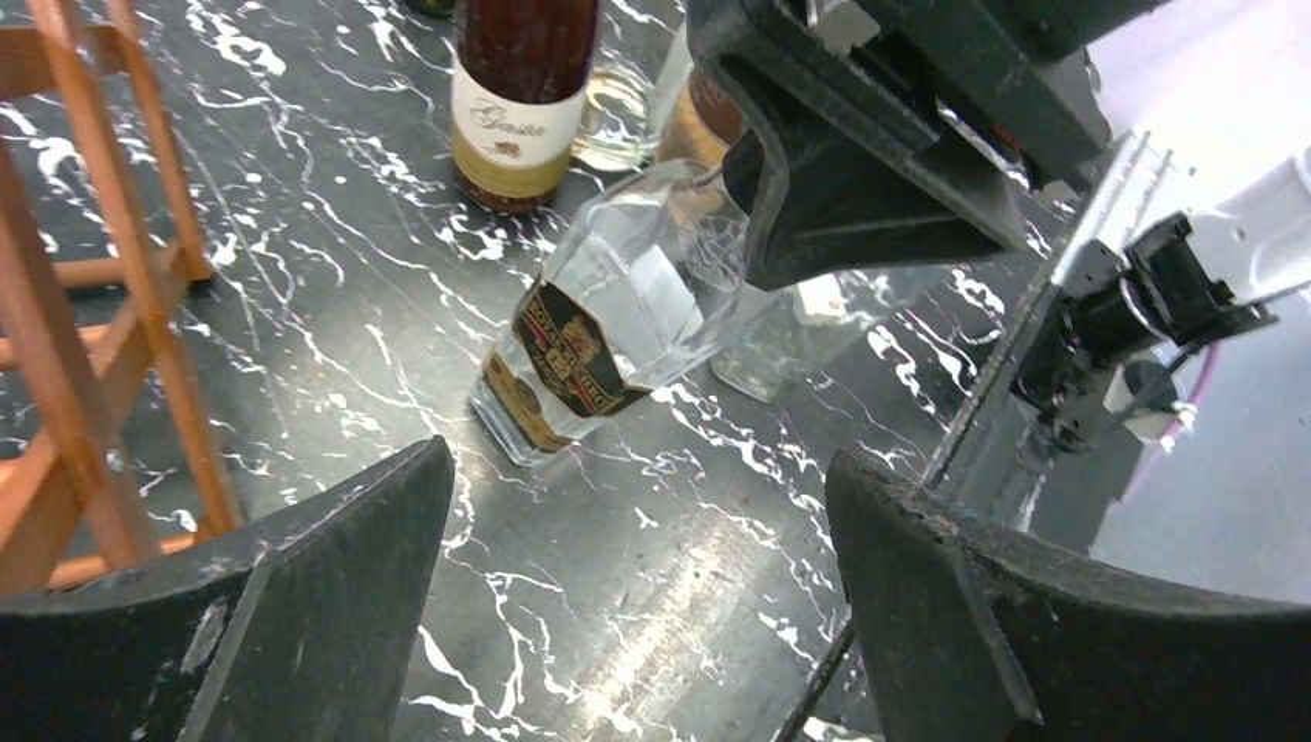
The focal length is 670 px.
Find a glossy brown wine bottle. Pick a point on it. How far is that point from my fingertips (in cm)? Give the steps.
Where the fingertips would meet: at (632, 457), depth ≈ 14.9 cm
Glossy brown wine bottle: at (526, 39), depth ≈ 31.9 cm
Ahead = object depth - fingertip depth = 31.9 - 14.9 = 17.0 cm
Right of the fingertips ≈ -5.4 cm
Down from the fingertips ≈ -18.0 cm
Distance = sqrt(ahead^2 + right^2 + down^2) = sqrt(17.0^2 + (-5.4)^2 + (-18.0)^2) = 25.3 cm
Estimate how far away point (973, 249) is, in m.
0.162
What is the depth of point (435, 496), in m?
0.141
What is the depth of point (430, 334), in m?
0.397
